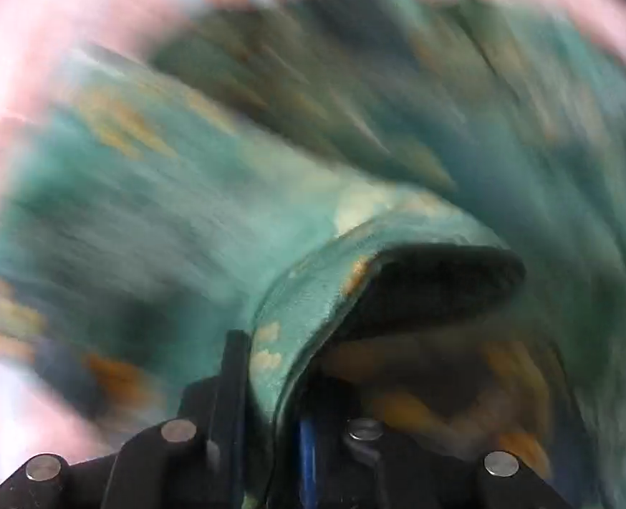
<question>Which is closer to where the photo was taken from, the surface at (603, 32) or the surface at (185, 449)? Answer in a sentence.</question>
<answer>The nearer to the camera, of the surface at (603, 32) and the surface at (185, 449), is the surface at (185, 449).</answer>
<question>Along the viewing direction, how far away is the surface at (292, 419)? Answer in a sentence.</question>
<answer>From the lens, the surface at (292, 419) is about 0.082m away.</answer>
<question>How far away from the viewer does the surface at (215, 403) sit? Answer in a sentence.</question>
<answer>From the viewpoint of this photo, the surface at (215, 403) is 0.080m away.</answer>
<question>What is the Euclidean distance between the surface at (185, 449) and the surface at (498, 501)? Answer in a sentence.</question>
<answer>The straight-line distance between the surface at (185, 449) and the surface at (498, 501) is 0.052m.</answer>
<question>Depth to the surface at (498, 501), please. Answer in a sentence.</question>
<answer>The surface at (498, 501) lies at roughly 0.057m from the camera.</answer>
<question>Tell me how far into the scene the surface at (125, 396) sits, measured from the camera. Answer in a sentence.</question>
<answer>The range from the camera to the surface at (125, 396) is 0.163m.</answer>
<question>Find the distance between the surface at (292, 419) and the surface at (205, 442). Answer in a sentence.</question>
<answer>The surface at (292, 419) and the surface at (205, 442) are 0.018m apart.</answer>
